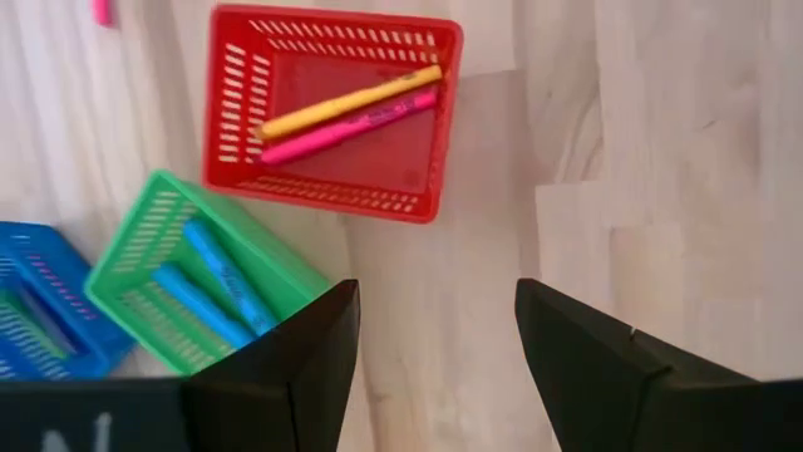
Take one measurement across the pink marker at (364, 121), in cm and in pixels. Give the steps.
True size ≈ 12.9 cm
Edge pixels: (263, 161), (435, 94)
Size in the image = √((435 - 263)² + (161 - 94)²) = 185 px
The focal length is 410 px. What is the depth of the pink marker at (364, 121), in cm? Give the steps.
Distance = focal length · true size / size in the image = 410 · 12.9 / 185 = 28.6 cm
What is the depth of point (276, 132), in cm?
28.6
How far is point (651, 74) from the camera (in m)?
0.26
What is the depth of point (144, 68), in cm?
31.6
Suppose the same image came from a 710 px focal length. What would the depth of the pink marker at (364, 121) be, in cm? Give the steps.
Distance = focal length · true size / size in the image = 710 · 12.9 / 185 = 49.5 cm
